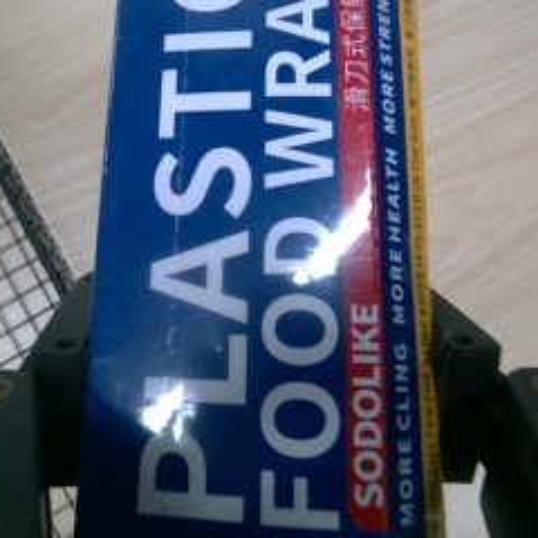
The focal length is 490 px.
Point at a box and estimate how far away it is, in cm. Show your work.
Pixel: (261, 436)
Edges: (97, 269), (424, 269)
Apparent span = 424 - 97 = 327 px
Physical span ≈ 5.0 cm
Depth = focal length × physical span / apparent span = 490 × 5.0 / 327 = 7.5 cm
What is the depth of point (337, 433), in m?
0.068
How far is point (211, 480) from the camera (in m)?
0.069
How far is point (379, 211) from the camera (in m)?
0.076
